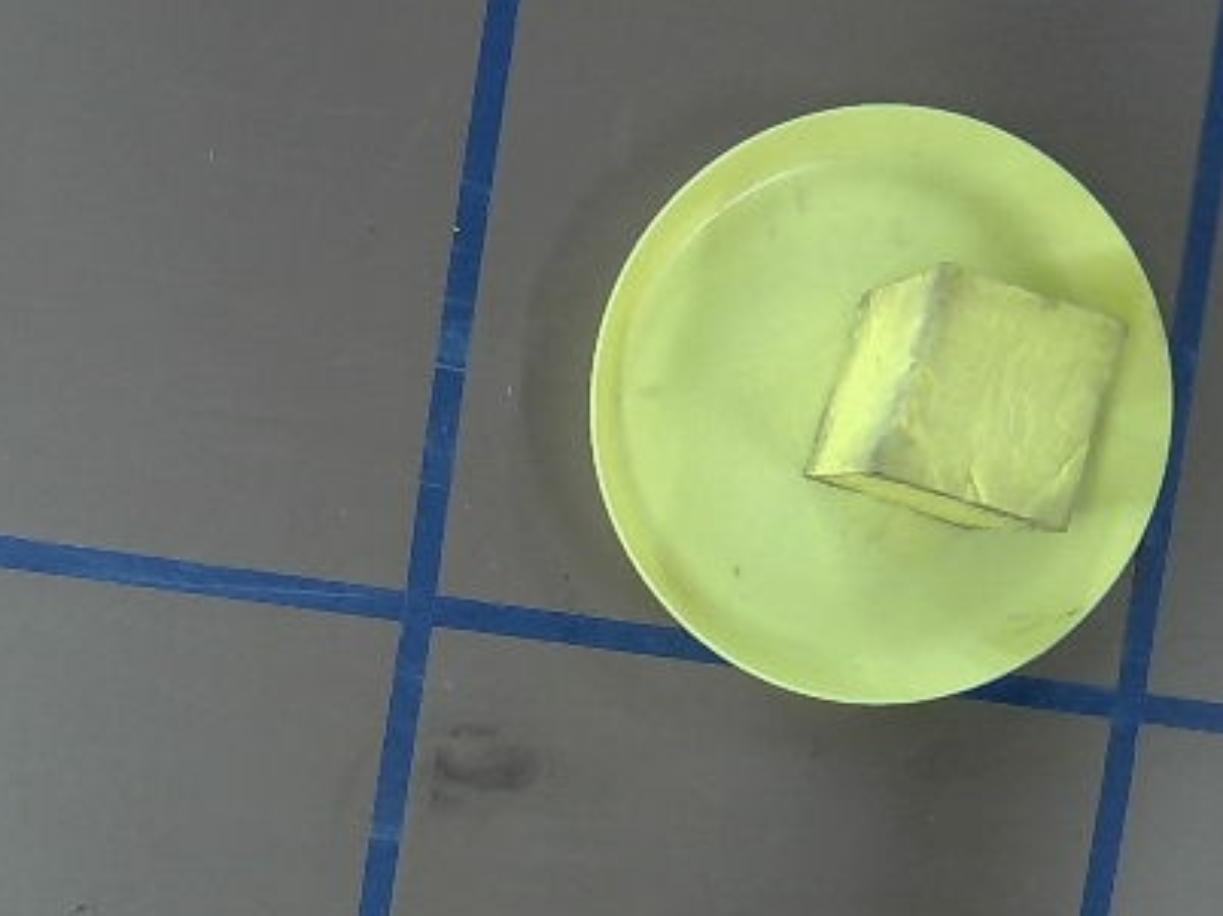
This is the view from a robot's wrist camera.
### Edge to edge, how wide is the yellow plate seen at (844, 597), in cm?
18.5 centimeters

